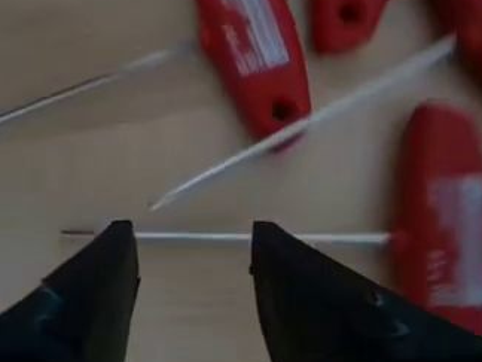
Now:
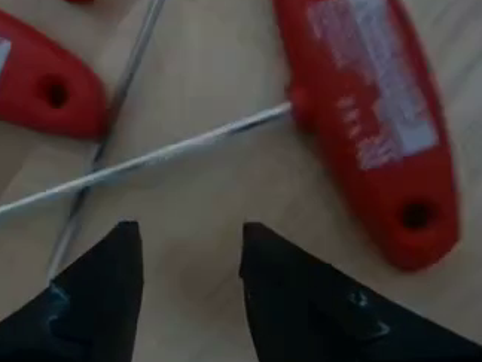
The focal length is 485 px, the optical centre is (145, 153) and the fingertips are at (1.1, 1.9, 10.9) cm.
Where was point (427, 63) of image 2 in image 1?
out of view
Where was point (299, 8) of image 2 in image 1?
[424, 176]
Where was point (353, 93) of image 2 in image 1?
[443, 250]
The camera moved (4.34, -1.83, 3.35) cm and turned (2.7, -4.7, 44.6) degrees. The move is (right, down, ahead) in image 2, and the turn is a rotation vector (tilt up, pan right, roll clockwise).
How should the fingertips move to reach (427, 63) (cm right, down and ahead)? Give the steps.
In image 1: out of view, so can't triangulate
Depth ≈ 9.4 cm
Right of the camera = (x − centre x) × depth / focal length = (427 − 145) × 9.4 / 485 = 5.5 cm
Down from the camera = (y − centre y) × depth / focal length = (63 − 153) × 9.4 / 485 = -1.7 cm
From the fingertips = (right, down, depth) − fingertips = (5.5, -1.7, 9.4) − (1.1, 1.9, 10.9) = (4.4, -3.6, -1.5) cm
Between the fingers? no
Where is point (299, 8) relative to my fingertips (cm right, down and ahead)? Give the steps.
In image 1: (424, 176)
Lens distortion: small
With the camera's turn undone = (424, 176) rotated by (-2.7, 4.7, -44.6) degrees = (414, -28)
Disparity in x = 414 − 299 = 115 px
Pixels from centre = 414 − 145 = 269 px
Depth = (focal length × move right − pixels from centre × move ahead) / disparity = (485 × 4.34 − 269 × 3.35) / 115 = (2104.9 − 901.15) / 115 = 1203.75 / 115 = 10.5 cm
Right of the camera = (x − centre x) × depth / focal length = (299 − 145) × 10.5 / 485 = 3.3 cm
Down from the camera = (y − centre y) × depth / focal length = (8 − 153) × 10.5 / 485 = -3.1 cm
From the fingertips = (right, down, depth) − fingertips = (3.3, -3.1, 10.5) − (1.1, 1.9, 10.9) = (2.2, -5.0, -0.4) cm
Between the fingers? no
